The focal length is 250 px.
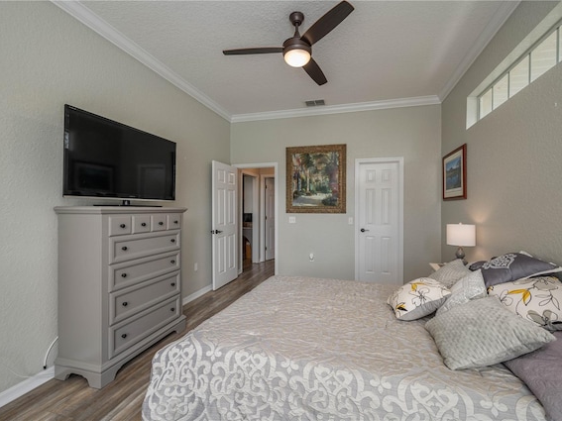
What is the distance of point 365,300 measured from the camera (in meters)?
1.84

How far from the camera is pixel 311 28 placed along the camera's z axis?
181 cm

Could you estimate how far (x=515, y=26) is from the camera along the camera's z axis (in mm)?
1840

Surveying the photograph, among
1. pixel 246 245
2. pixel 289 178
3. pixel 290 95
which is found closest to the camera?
pixel 290 95

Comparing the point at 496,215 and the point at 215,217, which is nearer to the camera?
the point at 496,215

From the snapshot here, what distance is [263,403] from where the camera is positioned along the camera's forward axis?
115 cm

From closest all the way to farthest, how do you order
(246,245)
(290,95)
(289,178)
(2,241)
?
1. (2,241)
2. (290,95)
3. (289,178)
4. (246,245)

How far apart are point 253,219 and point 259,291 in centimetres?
393

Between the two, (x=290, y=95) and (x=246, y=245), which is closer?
(x=290, y=95)

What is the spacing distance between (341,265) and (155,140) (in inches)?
122

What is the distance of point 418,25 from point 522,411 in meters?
2.72

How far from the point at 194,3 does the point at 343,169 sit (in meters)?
2.77

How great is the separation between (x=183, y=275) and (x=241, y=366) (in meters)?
2.39

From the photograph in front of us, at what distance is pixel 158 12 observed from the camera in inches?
83.7

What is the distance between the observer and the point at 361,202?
12.9 feet

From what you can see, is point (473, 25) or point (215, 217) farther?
point (215, 217)

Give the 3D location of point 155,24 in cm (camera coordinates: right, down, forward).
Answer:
(-110, -164, 227)

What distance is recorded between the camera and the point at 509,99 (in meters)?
1.89

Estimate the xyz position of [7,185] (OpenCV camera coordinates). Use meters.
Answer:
(-1.79, -0.16, 1.75)

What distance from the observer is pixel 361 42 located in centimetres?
241

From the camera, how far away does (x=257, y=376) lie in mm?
1164

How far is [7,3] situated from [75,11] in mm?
451

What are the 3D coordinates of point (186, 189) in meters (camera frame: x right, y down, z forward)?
(-1.25, -0.28, 3.45)
